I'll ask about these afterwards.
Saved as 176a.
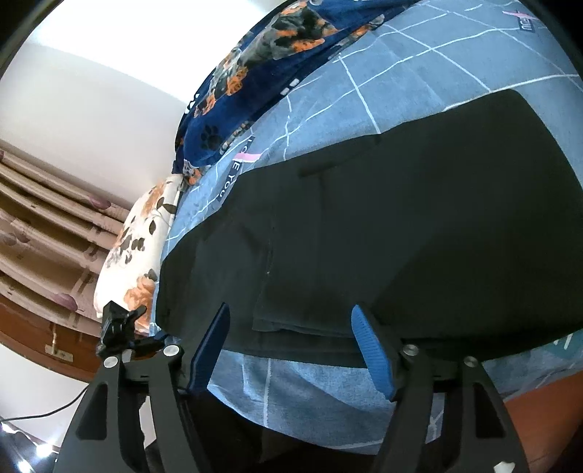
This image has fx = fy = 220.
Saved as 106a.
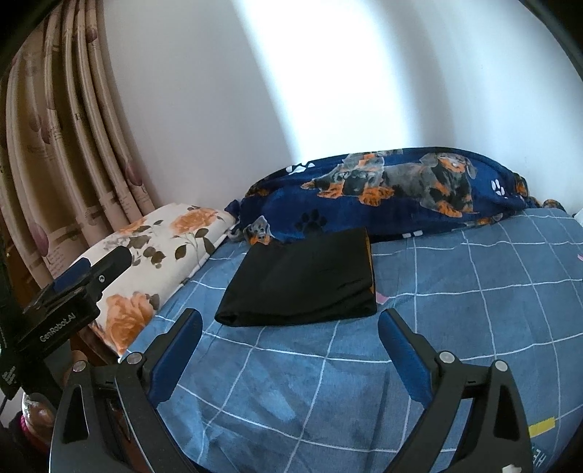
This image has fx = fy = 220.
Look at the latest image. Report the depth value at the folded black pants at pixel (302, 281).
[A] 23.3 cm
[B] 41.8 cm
[B] 41.8 cm
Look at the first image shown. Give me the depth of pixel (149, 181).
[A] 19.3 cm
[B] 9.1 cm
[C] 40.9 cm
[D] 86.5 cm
[D] 86.5 cm
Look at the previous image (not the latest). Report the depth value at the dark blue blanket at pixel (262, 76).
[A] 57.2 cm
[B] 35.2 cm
[B] 35.2 cm
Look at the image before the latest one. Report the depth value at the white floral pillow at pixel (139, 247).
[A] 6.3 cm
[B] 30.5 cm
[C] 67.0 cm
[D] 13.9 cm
[C] 67.0 cm
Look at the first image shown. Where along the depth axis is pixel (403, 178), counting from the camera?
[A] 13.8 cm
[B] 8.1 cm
[A] 13.8 cm
